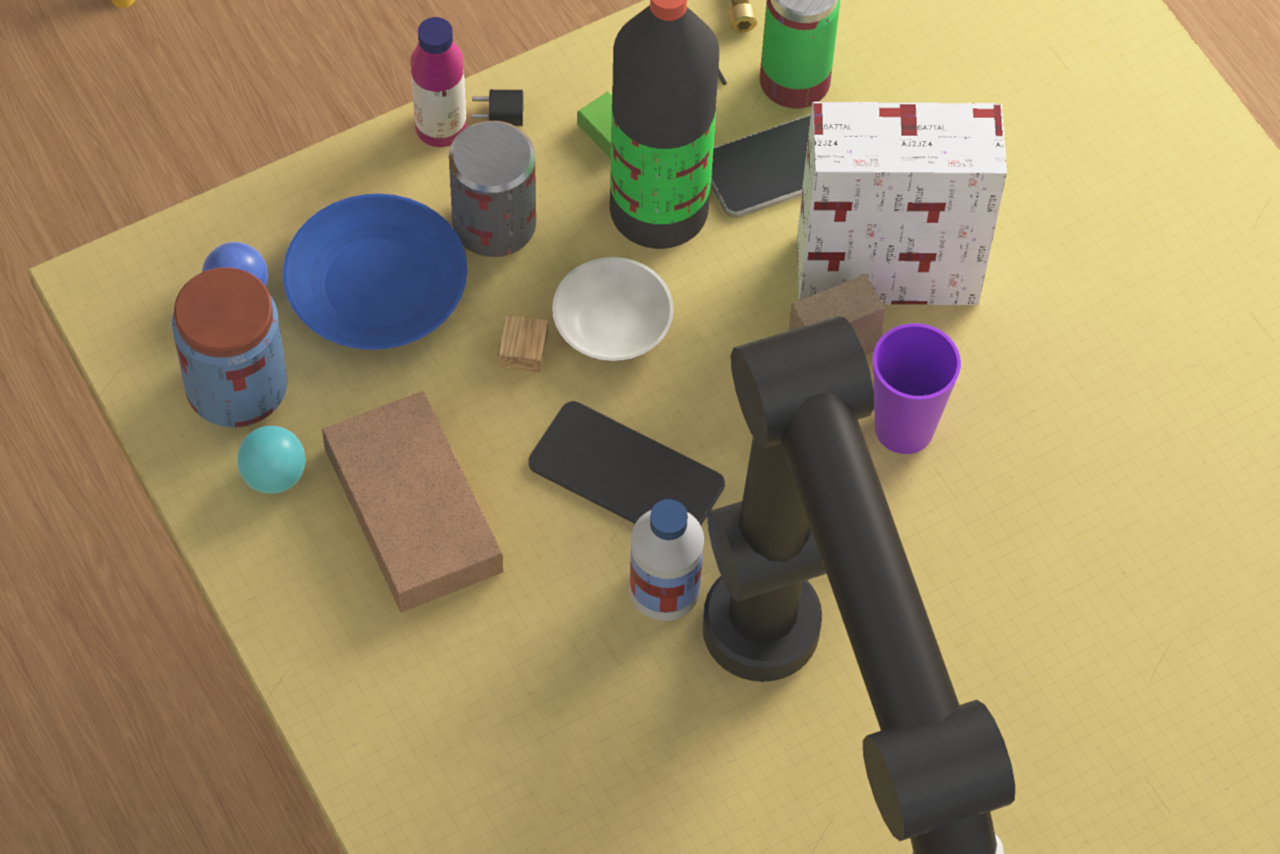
Please estimate how far the phone located at (621, 466) lies from the ball located at (271, 459).
[A] 0.3 m
[B] 0.5 m
-> [A]
Distance of the phone located at (621, 466) from the lens?
[A] 2.7 m
[B] 1.6 m
[C] 0.9 m
-> [A]
Please tell me the depth of the bowl located at (613, 308) as seen from the camera.
[A] 2.8 m
[B] 1.6 m
-> [A]
So how far away from us is the can located at (493, 188) in this picture?
[A] 5.9 m
[B] 12.6 m
[C] 1.3 m
[D] 2.7 m
-> [D]
